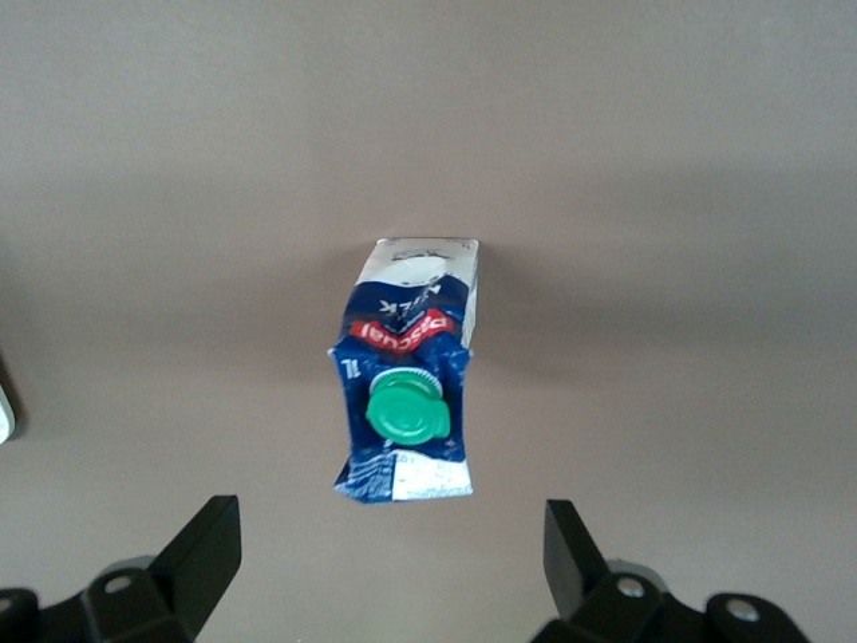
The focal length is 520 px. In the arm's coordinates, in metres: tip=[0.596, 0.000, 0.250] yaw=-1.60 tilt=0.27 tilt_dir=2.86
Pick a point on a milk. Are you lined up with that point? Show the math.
Milk: at (410, 390)
Spot straight below the gripper: (412, 423)
Offset right in the picture ≈ -0.001 m
Offset up in the picture ≈ 0.015 m
Picture right, in the arm's axes = (cos(yaw), sin(yaw)) = (cos(-1.60), sin(-1.60)) = (-0.029, -1.000)
Picture up, in the arm's axes = (-sin(yaw), cos(yaw)) = (1.000, -0.029)
Move = offset right · picture right + offset up · picture up = -0.001 · (-0.029, -1.000) + 0.015 · (1.000, -0.029) = (0.015, 0.001) m
Target = tip + move = (0.596, 0.000) + (0.015, 0.001) = (0.611, 0.001) m
Distance to move = √(0.015² + 0.001²) = 0.015 m
Lined up (within 0.02 m)? 0.015 < 0.02, so yes
